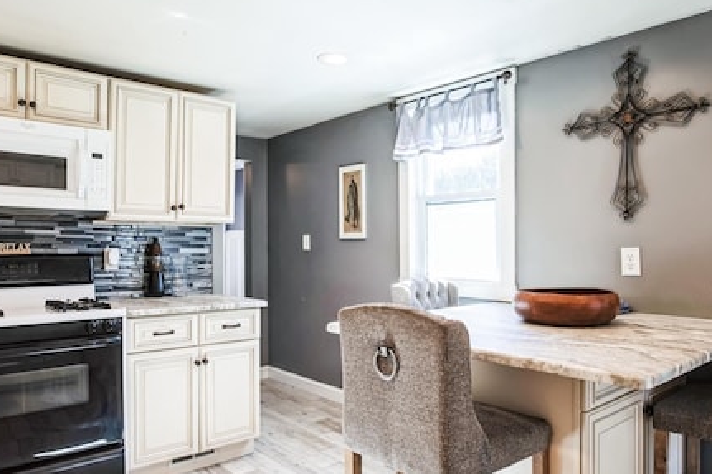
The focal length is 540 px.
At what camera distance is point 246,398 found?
3032 mm

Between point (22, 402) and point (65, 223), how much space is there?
107 centimetres

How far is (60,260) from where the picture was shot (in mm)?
2887

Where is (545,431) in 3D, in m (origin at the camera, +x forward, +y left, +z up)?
(1.60, -0.56, -0.58)

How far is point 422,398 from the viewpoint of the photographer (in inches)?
54.8

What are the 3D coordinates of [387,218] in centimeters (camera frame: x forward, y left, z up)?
(368, -21, 12)

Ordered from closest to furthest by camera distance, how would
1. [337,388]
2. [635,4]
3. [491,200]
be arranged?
[635,4] → [491,200] → [337,388]

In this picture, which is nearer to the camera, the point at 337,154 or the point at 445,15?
the point at 445,15

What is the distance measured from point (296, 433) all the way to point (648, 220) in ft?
7.72

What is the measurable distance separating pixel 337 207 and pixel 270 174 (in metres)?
1.00

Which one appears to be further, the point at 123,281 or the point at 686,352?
the point at 123,281

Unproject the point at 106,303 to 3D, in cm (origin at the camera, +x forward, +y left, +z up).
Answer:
(271, 126, -34)

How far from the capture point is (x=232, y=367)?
2.98 m

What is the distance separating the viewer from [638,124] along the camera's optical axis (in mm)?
2450

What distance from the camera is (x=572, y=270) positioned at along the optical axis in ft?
8.77

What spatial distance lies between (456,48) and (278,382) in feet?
10.3

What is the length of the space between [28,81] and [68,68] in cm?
26

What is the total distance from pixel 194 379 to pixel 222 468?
20.7 inches

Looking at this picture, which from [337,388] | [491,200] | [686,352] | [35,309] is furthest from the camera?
[337,388]

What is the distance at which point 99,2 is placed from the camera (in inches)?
84.2

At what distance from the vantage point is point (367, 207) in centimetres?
381

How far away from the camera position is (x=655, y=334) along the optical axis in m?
1.82

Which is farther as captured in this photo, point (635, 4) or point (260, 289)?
point (260, 289)
